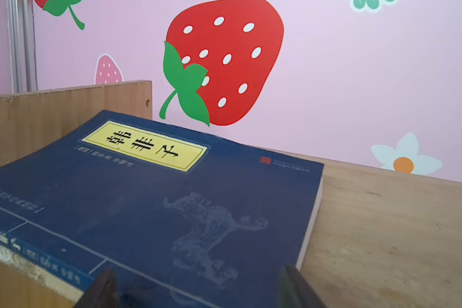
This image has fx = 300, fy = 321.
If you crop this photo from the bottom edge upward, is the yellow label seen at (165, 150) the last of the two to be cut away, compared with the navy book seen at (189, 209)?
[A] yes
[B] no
[A]
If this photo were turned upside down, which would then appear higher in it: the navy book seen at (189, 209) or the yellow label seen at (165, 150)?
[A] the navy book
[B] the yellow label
[A]
